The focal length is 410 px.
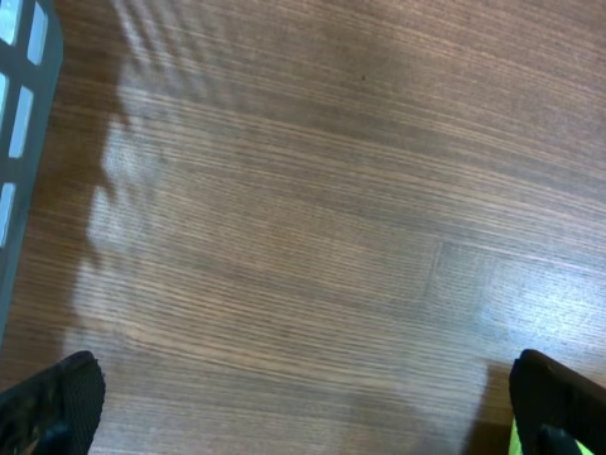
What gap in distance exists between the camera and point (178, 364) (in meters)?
0.225

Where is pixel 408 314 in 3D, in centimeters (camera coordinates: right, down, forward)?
(6.3, 5.1, 24.2)

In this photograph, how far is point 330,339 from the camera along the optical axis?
23.6cm

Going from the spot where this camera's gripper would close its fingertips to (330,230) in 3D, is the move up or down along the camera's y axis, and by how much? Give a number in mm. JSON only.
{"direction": "up", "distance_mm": 32}

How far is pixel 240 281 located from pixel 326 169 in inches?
3.06

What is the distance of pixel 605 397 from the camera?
6.8 centimetres

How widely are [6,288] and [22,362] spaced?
0.138ft

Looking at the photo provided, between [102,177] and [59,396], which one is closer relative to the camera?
[59,396]

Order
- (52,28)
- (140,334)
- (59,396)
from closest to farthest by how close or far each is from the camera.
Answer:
(59,396)
(52,28)
(140,334)

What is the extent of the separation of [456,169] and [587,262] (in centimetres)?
11.0

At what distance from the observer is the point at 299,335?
0.766 feet

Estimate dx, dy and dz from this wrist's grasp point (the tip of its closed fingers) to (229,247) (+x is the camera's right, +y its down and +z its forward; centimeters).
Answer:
(-4.1, -2.3, 12.9)

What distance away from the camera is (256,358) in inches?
9.09

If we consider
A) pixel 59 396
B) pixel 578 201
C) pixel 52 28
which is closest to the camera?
pixel 59 396

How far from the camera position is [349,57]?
0.226 meters

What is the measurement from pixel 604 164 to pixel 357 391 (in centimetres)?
20.9

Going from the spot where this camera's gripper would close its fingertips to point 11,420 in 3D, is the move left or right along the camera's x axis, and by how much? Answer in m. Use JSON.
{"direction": "left", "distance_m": 0.050}

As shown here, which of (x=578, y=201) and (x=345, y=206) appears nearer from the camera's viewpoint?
(x=345, y=206)

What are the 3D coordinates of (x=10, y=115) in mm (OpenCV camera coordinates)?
(-117, -45, 164)

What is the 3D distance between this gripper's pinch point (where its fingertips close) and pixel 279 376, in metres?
0.148

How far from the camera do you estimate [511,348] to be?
0.835 ft

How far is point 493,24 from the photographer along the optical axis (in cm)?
23.6

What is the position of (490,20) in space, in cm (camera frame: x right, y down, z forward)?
(11.0, -12.1, 23.6)

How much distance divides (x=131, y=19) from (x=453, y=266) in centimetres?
22.3

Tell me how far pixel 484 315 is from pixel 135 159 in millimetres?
221

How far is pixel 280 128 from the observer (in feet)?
0.734
